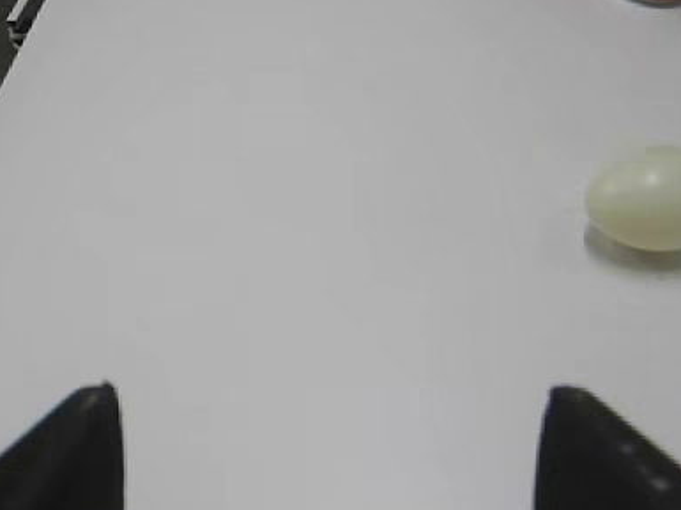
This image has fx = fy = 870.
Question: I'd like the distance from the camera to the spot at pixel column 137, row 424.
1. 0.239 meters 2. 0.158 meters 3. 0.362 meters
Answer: 3

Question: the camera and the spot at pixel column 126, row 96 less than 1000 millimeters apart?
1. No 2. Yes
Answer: 2

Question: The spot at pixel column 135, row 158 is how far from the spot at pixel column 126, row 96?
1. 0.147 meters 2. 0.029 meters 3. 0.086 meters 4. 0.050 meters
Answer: 4

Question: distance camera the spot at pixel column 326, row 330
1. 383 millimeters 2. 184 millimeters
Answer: 1

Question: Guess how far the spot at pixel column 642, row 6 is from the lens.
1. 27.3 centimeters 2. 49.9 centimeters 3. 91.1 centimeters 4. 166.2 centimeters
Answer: 2

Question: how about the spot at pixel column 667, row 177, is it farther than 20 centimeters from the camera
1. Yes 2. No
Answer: 1

